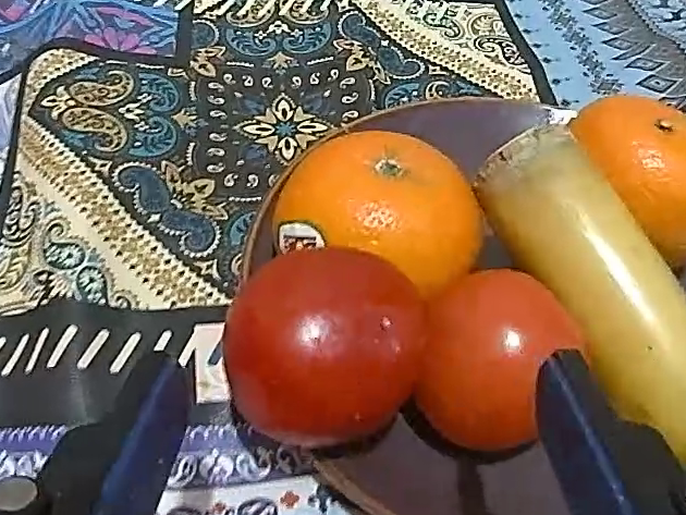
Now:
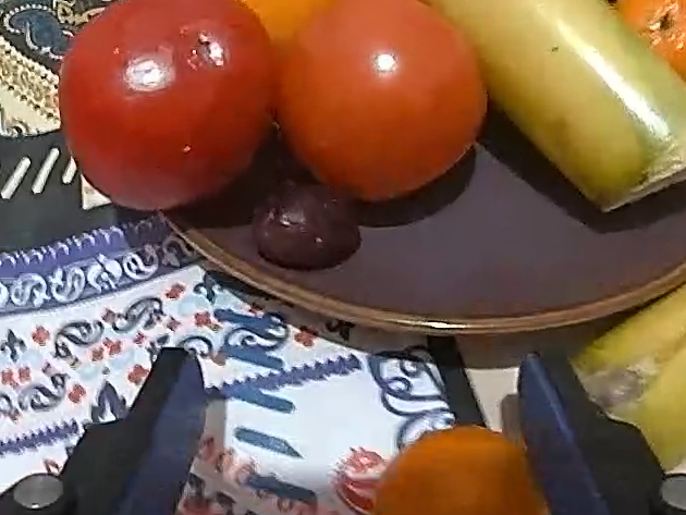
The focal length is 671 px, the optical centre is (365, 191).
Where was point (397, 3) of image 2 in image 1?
[528, 289]
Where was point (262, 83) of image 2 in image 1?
[415, 359]
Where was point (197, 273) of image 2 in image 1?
[310, 485]
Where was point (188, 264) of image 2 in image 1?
[301, 474]
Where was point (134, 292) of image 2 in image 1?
[246, 490]
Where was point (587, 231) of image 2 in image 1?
hidden
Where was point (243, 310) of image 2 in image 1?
out of view
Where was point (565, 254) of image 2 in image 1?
hidden
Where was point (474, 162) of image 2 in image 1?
hidden
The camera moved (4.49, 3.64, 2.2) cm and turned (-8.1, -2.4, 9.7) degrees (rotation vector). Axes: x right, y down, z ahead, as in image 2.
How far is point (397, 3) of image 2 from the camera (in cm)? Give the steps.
In image 1: (528, 289)
Lens distortion: small
Without the rotation = (528, 289) rotated by (8.1, 2.4, -9.7) degrees = (563, 163)
Shift in x = 563 - 397 = 166 px
Pixels from centre = 563 - 365 = 198 px
Depth = (focal length * move right - pixels from centre * move ahead) / shift = (671 * 4.49 - 198 * 2.2) / 166 = (3012.79 - 435.6) / 166 = 2577.19 / 166 = 15.5 cm
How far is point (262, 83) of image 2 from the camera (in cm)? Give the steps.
In image 1: (415, 359)
Lens distortion: small
Without the rotation = (415, 359) rotated by (8.1, 2.4, -9.7) degrees = (461, 249)
Shift in x = 461 - 262 = 199 px
Pixels from centre = 461 - 365 = 96 px
Depth = (focal length * move right - pixels from centre * move ahead) / shift = (671 * 4.49 - 96 * 2.2) / 199 = (3012.79 - 211.2) / 199 = 2801.59 / 199 = 14.1 cm
